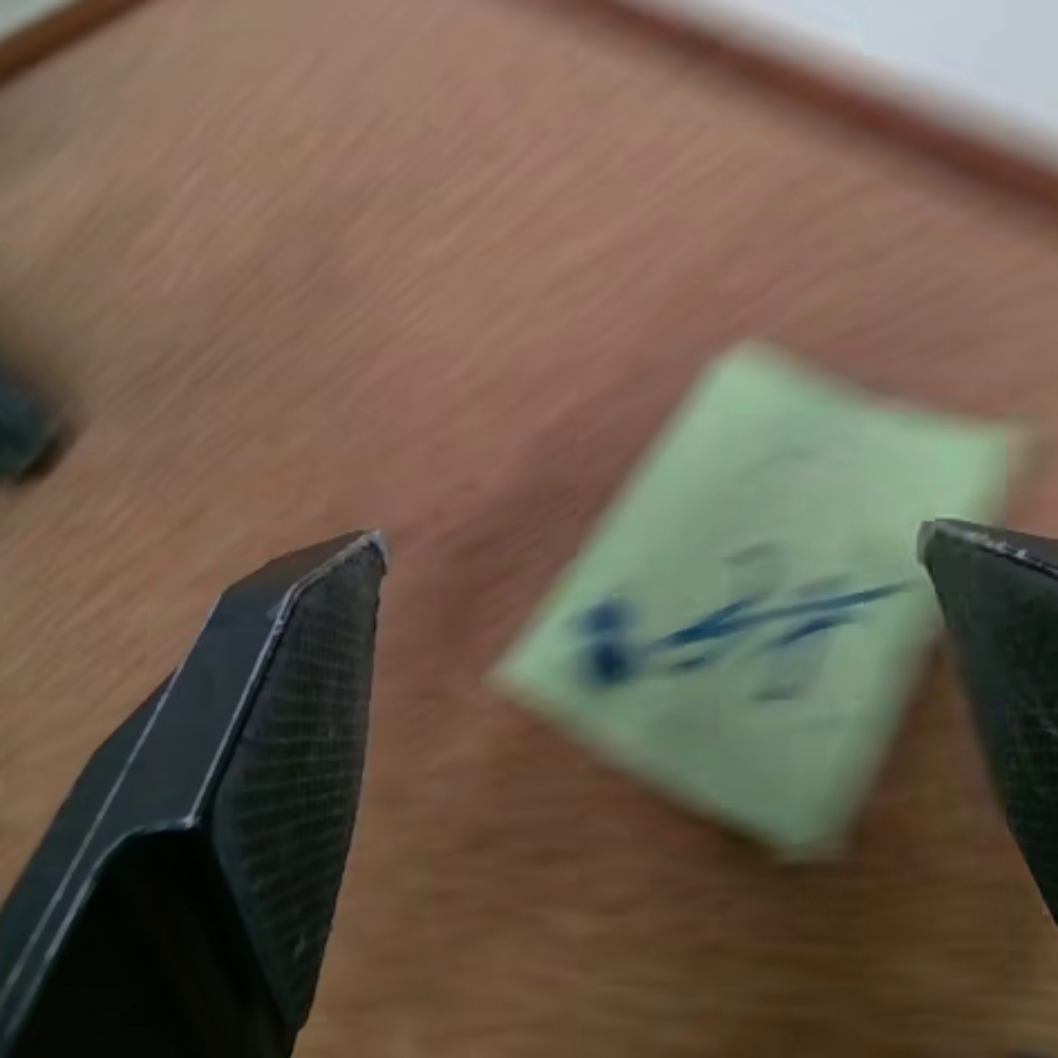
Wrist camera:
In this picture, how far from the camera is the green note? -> ~5.1 in.
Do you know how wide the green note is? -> ~2.1 in.
